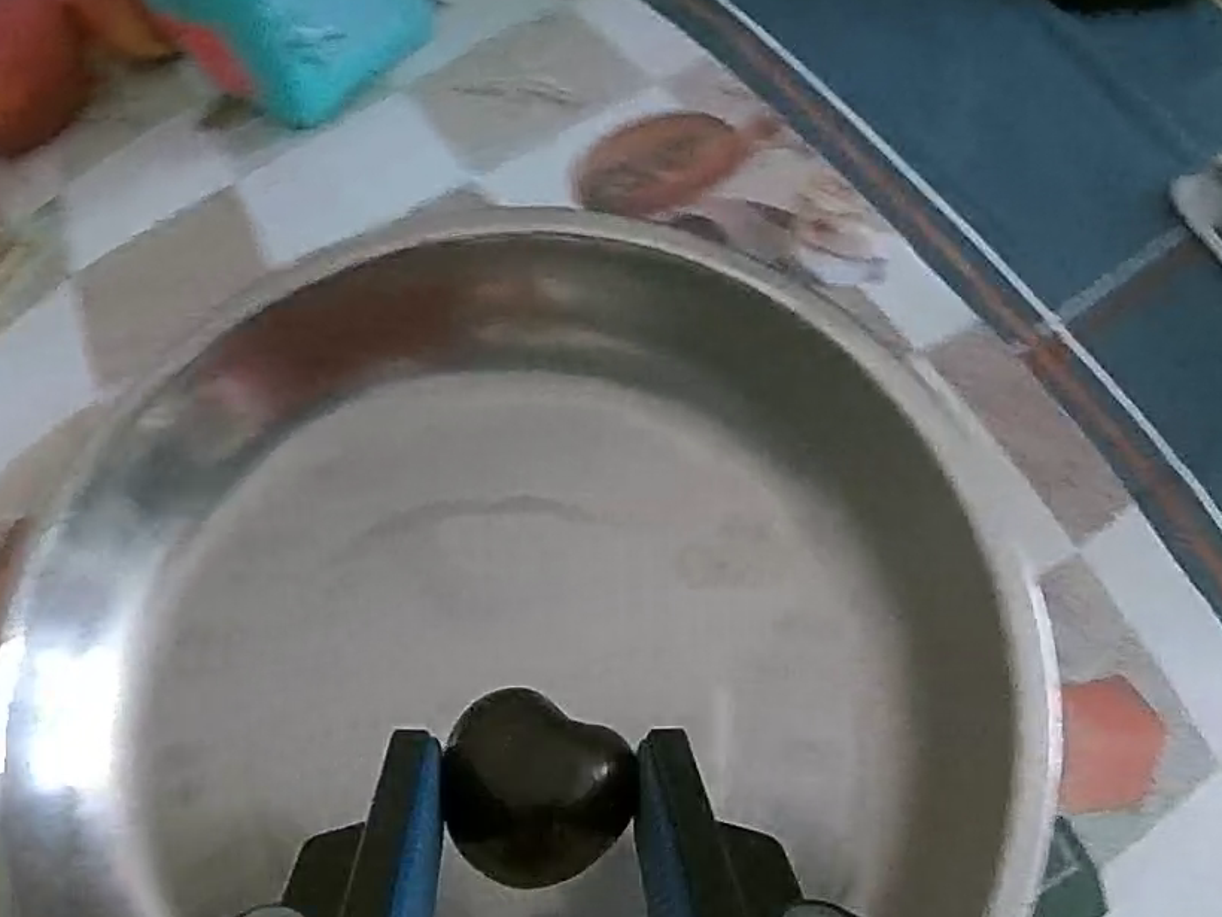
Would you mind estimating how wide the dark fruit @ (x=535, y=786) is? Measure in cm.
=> About 2.5 cm.
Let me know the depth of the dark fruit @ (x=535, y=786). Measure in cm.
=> About 11.3 cm.
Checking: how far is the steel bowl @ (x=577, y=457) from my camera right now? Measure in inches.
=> About 8.6 in.
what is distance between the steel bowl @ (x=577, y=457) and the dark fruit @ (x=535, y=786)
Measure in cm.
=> About 11.6 cm.
